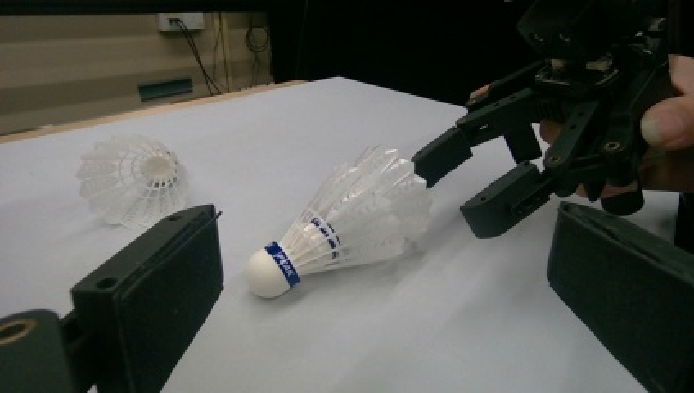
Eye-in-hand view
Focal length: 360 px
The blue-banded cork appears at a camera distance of 18.6 cm.
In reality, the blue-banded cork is 2.7 cm wide.
